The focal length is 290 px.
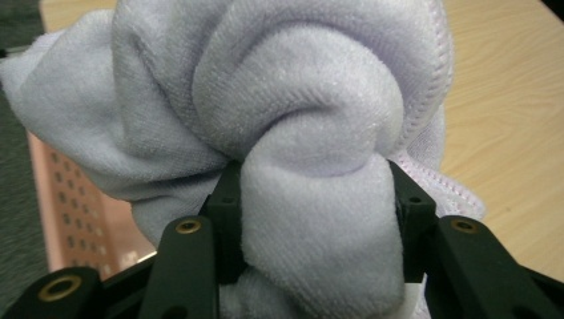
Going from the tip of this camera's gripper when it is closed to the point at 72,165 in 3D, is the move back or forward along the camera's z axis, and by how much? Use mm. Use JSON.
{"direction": "forward", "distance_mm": 106}

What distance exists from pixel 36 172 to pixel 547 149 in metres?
0.55

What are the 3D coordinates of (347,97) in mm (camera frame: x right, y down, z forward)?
(14, -13, 60)

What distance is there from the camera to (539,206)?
34.3 cm

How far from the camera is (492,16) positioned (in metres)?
0.50

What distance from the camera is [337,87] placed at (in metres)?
0.06

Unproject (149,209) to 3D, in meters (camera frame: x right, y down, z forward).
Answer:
(-0.047, 0.018, 0.104)

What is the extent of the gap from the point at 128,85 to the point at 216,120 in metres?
0.03

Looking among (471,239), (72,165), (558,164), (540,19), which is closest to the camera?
(471,239)

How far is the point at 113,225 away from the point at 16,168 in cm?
89.0

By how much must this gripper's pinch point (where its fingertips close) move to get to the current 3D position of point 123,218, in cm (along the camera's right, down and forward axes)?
(-14.6, 4.5, 13.4)

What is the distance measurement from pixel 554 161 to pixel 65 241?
1.754 ft

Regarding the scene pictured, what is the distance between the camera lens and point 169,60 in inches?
2.97

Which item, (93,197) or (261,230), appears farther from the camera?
(93,197)

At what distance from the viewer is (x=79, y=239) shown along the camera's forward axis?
0.18 metres

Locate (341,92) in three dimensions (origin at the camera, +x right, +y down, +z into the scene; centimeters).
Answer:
(1.3, -1.4, 6.0)

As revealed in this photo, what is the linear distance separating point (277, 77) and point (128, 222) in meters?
0.24

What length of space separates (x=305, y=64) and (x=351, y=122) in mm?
16

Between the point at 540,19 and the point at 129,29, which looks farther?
the point at 540,19

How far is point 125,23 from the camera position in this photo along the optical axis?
7.5 cm

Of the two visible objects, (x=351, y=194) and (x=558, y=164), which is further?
(x=558, y=164)

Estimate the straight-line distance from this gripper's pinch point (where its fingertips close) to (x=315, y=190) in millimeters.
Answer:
48

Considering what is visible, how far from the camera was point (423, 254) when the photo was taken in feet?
0.24

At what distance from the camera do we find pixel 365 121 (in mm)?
63

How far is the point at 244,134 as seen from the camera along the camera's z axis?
7.6 centimetres

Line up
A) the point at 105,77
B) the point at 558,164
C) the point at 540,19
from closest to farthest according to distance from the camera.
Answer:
the point at 105,77 → the point at 558,164 → the point at 540,19

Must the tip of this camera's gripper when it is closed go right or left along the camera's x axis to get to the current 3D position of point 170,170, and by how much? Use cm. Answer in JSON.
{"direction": "left", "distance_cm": 4.5}
